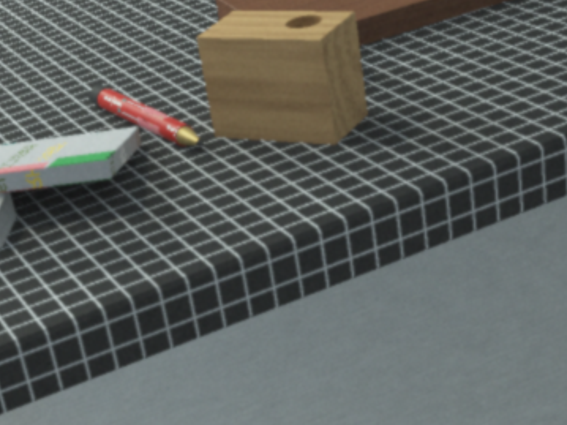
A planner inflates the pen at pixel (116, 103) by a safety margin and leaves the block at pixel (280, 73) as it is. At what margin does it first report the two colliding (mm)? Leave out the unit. 10
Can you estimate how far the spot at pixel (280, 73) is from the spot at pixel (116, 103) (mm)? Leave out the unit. 115
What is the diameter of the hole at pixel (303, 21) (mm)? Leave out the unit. 18
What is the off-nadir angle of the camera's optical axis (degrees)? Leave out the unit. 65
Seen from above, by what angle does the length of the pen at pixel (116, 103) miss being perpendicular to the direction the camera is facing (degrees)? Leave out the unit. 56
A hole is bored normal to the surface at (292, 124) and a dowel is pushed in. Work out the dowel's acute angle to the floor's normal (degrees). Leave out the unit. 90
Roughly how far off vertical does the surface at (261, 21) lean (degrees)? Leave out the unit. 90
